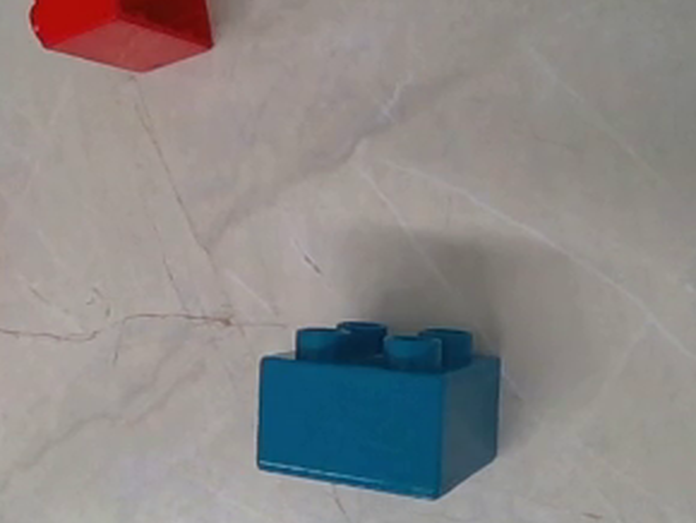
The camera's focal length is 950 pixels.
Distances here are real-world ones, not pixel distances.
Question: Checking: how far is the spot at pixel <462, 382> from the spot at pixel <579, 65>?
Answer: 5.8 centimetres

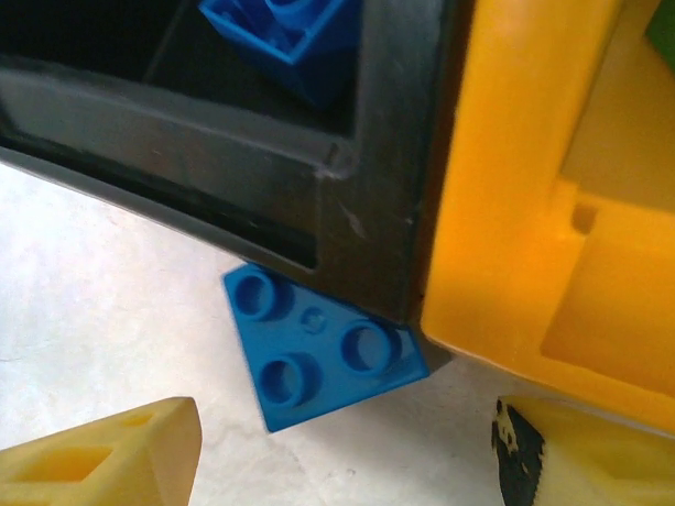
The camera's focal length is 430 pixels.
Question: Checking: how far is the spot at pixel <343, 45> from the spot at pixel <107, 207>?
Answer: 10.2 centimetres

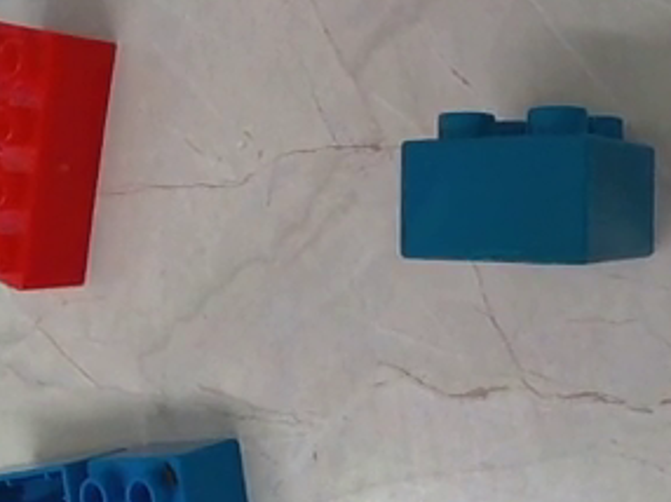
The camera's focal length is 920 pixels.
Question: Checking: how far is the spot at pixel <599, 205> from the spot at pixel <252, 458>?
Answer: 11.3 centimetres

